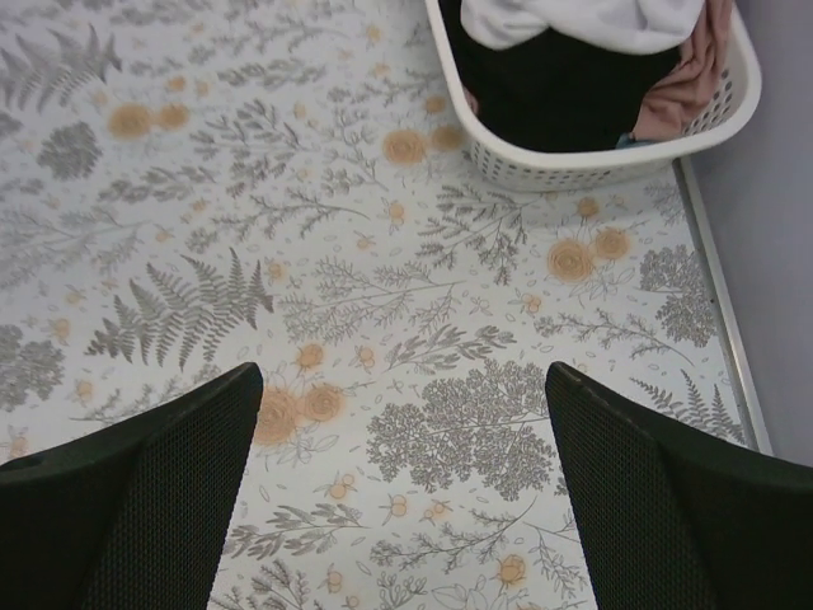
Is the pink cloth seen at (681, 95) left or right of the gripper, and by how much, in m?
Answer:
0.232 m right.
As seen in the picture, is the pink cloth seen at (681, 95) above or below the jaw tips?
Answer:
Above.
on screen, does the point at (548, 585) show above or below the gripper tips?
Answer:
Below.
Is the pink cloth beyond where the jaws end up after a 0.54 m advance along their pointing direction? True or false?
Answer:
False.
